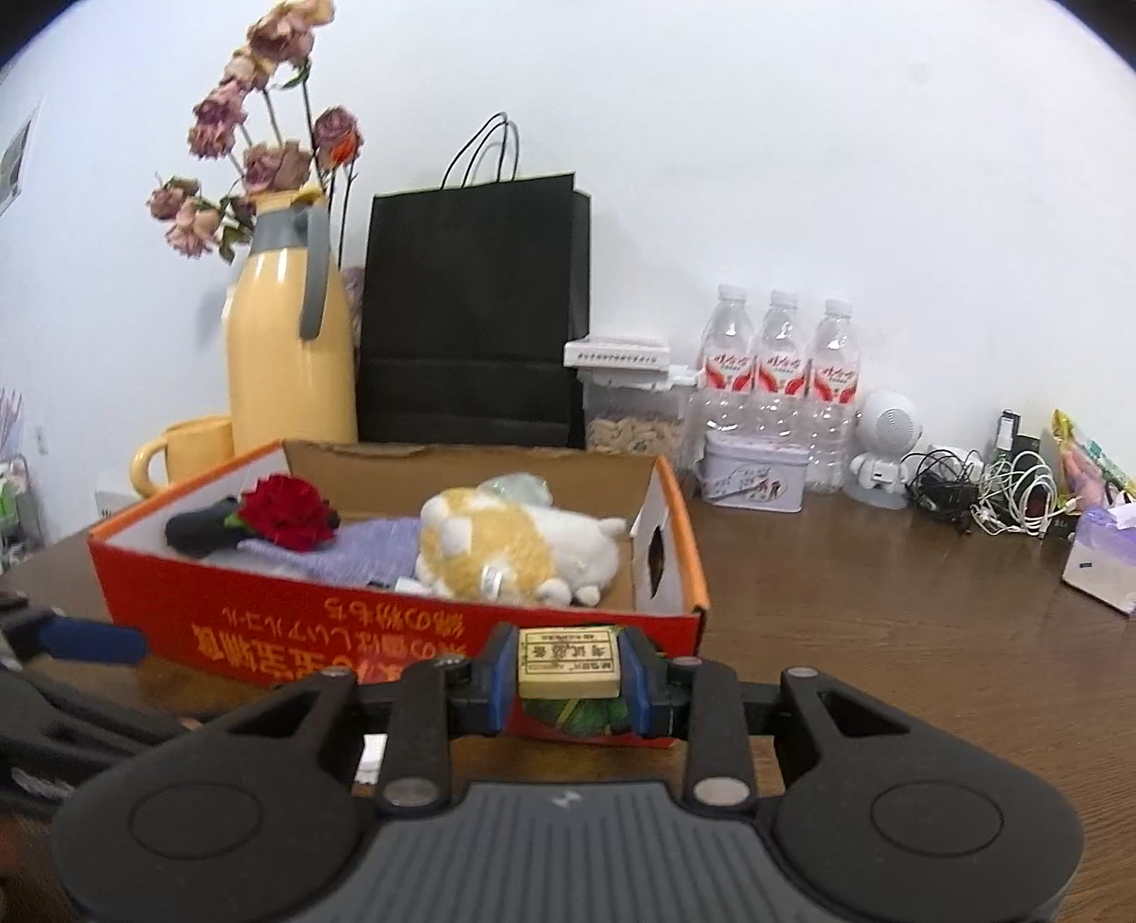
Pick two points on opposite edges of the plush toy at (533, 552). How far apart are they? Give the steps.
Real span ≈ 11.7 cm
Opposite edges: (421, 538), (618, 563)
Span in the image = √((618 − 421)² + (563 − 538)²) = 199 px
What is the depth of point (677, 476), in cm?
52.6
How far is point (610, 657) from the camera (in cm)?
12.6
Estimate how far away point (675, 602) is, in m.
0.220
